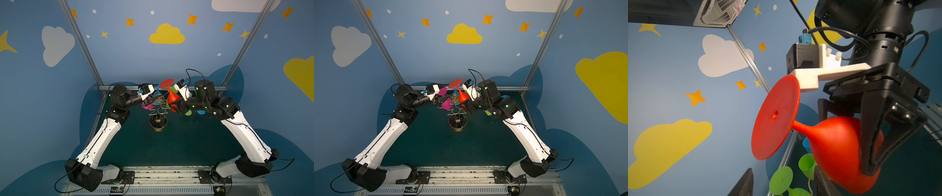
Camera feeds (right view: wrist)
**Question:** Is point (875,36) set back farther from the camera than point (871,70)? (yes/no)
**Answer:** Yes

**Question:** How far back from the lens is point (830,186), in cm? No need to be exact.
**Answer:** Roughly 7 centimetres

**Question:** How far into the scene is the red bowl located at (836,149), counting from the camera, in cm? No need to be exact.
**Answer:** Roughly 12 centimetres

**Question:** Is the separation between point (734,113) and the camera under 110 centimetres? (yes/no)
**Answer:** Yes

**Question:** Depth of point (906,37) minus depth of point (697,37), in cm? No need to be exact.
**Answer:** Roughly -41 centimetres

